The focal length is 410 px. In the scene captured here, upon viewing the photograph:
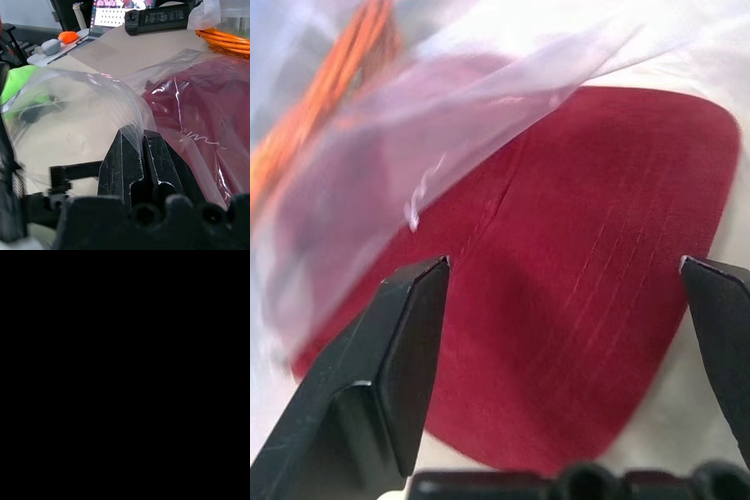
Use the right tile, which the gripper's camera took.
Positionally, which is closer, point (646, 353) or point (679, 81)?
point (646, 353)

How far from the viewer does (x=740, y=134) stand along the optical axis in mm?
120

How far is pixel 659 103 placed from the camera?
0.457 ft

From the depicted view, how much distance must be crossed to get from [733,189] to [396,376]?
0.339 feet

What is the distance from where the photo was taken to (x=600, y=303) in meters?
0.107

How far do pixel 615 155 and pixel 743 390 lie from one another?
0.265 ft

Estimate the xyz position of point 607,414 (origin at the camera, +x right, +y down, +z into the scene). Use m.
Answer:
(0.027, 0.042, 0.102)

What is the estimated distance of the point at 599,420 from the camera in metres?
0.102

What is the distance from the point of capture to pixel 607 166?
0.421ft

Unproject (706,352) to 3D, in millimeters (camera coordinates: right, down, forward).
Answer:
(46, 23, 88)

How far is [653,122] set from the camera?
0.134m

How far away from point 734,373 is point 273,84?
36.9 cm

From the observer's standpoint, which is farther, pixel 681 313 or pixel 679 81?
pixel 679 81

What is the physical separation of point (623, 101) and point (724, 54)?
0.040m

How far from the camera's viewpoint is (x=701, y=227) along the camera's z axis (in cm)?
11.1

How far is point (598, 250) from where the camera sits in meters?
0.114

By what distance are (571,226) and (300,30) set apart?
334 mm

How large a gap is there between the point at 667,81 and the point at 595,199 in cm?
6.3

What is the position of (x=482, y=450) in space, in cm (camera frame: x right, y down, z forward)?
(-0.5, 5.6, 11.5)

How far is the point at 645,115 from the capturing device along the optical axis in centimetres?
13.6
